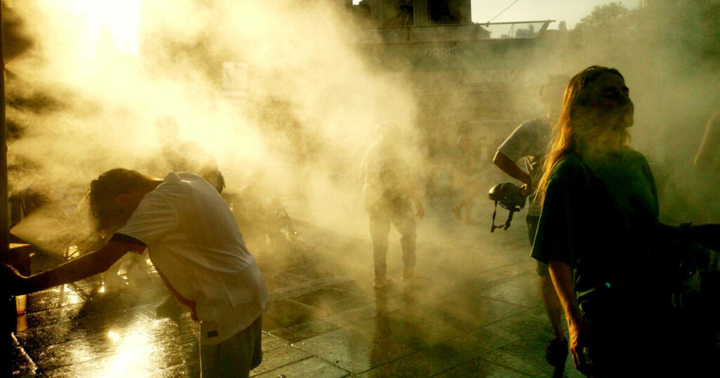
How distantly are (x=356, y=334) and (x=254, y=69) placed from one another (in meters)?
6.49

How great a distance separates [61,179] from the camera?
5422 mm

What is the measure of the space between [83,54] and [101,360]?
10.2 feet

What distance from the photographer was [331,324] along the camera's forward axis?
14.3 feet

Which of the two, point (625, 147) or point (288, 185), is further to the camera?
point (288, 185)

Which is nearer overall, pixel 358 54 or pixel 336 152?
pixel 336 152

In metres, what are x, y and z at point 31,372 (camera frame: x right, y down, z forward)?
(-2.27, 1.27, 3.47)

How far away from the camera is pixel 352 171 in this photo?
13.4 m

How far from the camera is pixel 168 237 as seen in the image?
1950mm

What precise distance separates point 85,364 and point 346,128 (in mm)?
9581

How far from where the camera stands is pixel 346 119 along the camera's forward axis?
12.4m

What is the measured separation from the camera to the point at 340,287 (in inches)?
220

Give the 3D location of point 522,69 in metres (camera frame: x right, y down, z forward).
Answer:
(6.04, -4.45, 18.58)

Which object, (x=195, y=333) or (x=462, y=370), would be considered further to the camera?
(x=195, y=333)

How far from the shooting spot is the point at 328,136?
12195mm

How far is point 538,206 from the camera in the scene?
3256 mm

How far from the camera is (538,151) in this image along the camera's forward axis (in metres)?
3.44

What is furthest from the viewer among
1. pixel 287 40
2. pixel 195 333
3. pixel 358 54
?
pixel 358 54

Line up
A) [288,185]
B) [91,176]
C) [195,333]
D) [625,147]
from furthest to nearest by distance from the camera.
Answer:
[288,185] > [91,176] > [195,333] > [625,147]

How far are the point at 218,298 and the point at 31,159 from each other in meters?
3.84

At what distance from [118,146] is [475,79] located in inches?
618

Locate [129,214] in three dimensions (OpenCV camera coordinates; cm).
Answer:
(-94, 10, 204)

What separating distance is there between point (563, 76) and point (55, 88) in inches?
180
